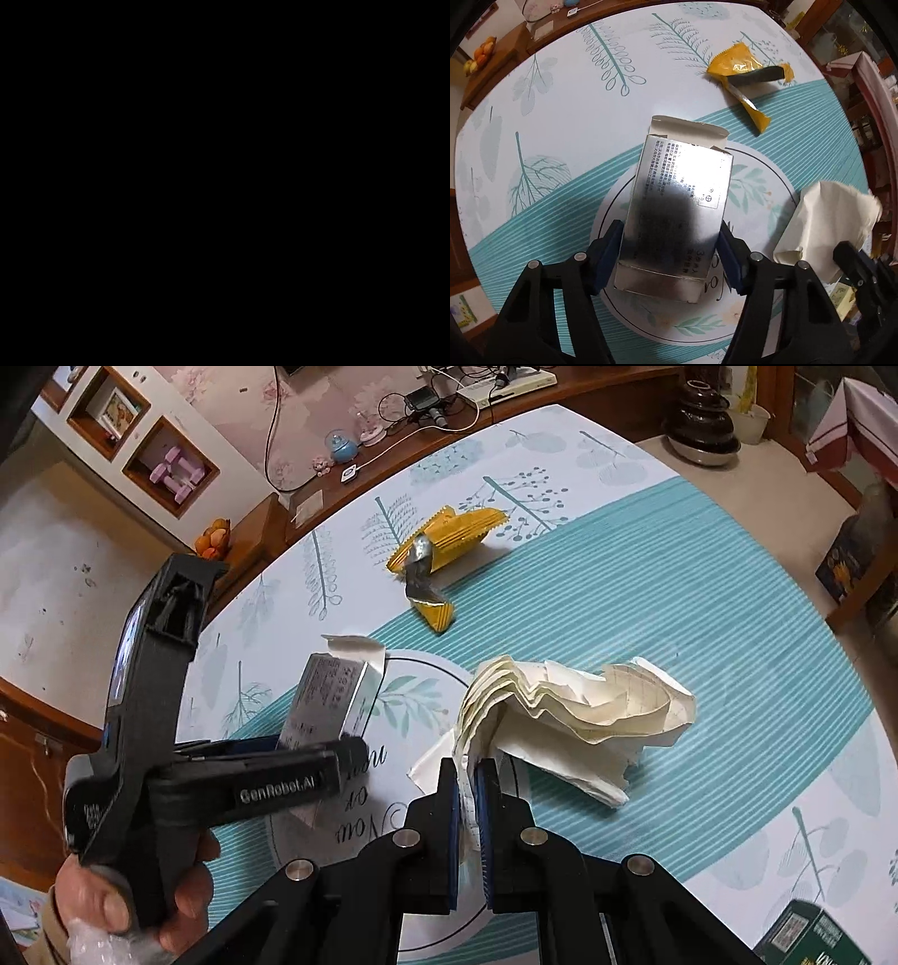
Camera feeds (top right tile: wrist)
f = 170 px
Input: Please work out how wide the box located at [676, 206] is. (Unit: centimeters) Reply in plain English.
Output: It's about 6.0 cm across.
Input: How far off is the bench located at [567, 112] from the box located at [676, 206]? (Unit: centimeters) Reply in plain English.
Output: Somewhere around 13.0 cm.
